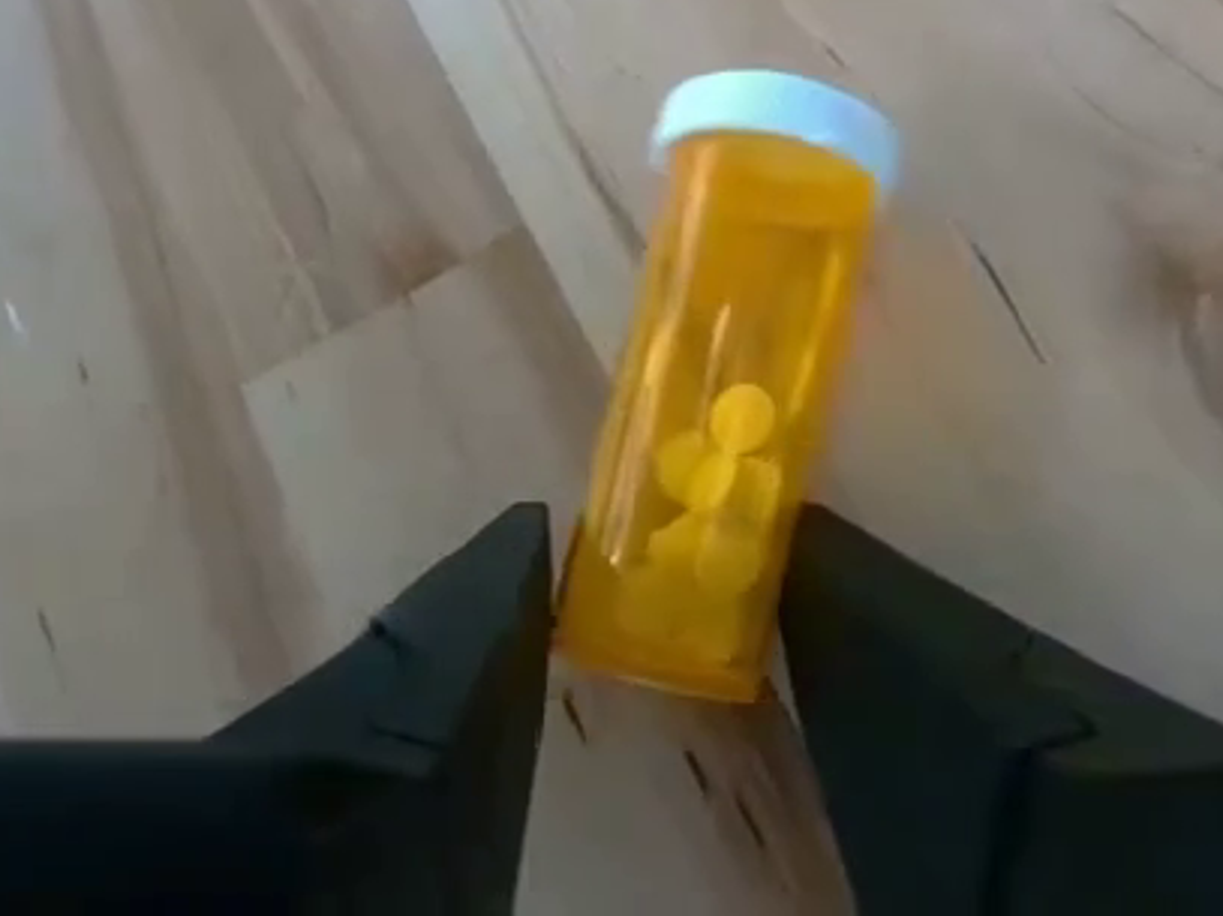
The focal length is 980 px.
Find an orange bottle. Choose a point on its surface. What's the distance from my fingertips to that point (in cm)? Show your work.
Where the fingertips would meet: at (682, 553), depth ≈ 11.0 cm
Orange bottle: at (713, 406), depth ≈ 9.7 cm
Forward = object depth - fingertip depth = 9.7 - 11.0 = -1.3 cm
Right of the fingertips ≈ 0.2 cm
Down from the fingertips ≈ -1.7 cm
Total distance = sqrt(forward^2 + right^2 + down^2) = sqrt((-1.3)^2 + 0.2^2 + (-1.7)^2) = 2.1 cm
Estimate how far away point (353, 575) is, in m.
0.122
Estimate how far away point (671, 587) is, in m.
0.095
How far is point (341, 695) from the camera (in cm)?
6.4
